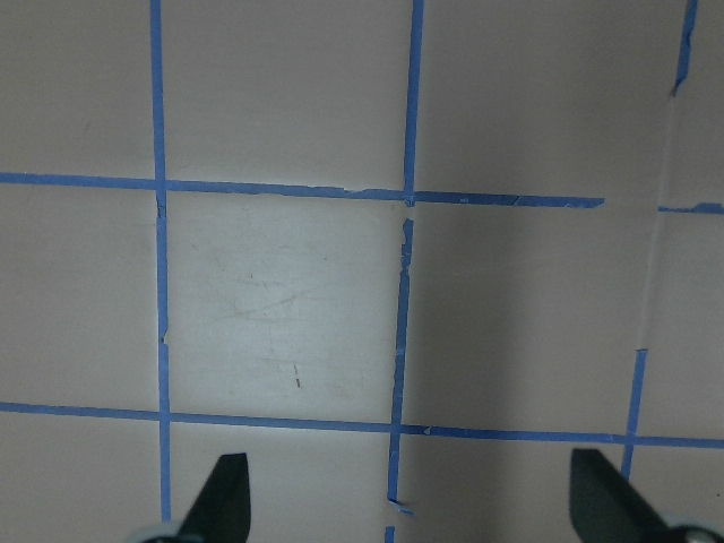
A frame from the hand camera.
Input: How much distance separates the camera from the spot at (172, 230), in cm?
Output: Roughly 51.3 cm
Input: 21 cm — is the spot at (113, 252) closer than that to the camera?
Output: No
Input: At what distance from the camera does the spot at (549, 226) appear, in cm?
Output: Roughly 50.3 cm
Input: How far away from the viewer does the spot at (35, 34) sit, in cm?
Output: Roughly 48.5 cm
